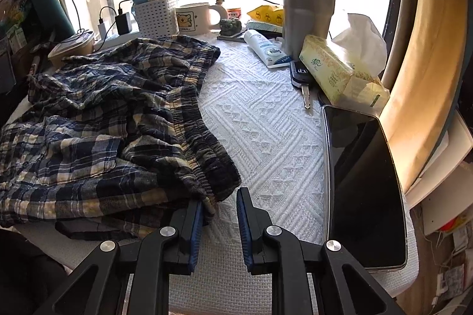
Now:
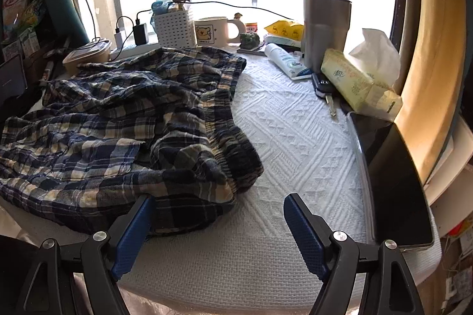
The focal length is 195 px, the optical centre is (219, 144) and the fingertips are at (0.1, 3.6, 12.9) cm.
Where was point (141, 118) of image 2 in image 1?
[114, 118]
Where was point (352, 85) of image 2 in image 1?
[329, 75]
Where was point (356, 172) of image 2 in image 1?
[324, 175]
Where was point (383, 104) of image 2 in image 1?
[365, 97]
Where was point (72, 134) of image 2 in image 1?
[48, 132]
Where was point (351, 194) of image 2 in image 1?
[313, 200]
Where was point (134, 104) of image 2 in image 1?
[109, 102]
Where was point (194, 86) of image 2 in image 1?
[162, 79]
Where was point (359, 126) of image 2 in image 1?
[335, 121]
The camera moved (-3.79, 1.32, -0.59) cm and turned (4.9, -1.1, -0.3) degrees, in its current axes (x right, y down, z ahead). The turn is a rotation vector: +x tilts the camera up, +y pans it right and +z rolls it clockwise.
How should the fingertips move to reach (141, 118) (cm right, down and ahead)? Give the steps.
Same point in image 1: (114, 118)
Lens distortion: too large to triangulate
Depth by eye ≈ 20.5 cm
Right of the camera ≈ -8.7 cm
Down from the camera ≈ -2.9 cm
Offset = (right, down, depth) - fingertips = (-8.7, -2.9, 20.5) - (0.1, 3.6, 12.9) = (-8.8, -6.5, 7.6) cm
Is that point where the fingertips would close? no
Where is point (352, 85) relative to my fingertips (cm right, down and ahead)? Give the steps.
Same point in image 1: (329, 75)
Lens distortion: too large to triangulate
Depth by eye ≈ 19.7 cm
Right of the camera ≈ 16.8 cm
Down from the camera ≈ -7.5 cm
Offset = (right, down, depth) - fingertips = (16.8, -7.5, 19.7) - (0.1, 3.6, 12.9) = (16.7, -11.1, 6.8) cm
Is that point where the fingertips would close? no
